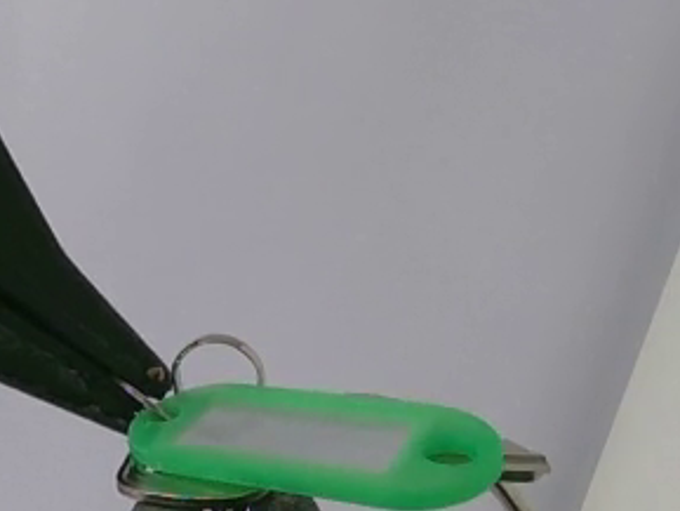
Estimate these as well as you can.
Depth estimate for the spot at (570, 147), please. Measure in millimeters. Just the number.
704
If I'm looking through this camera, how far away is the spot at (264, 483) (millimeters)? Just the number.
111
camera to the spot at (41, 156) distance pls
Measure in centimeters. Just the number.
72
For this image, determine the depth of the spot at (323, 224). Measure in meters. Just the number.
0.73
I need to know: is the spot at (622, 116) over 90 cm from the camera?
no
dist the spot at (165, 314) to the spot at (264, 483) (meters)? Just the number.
0.66
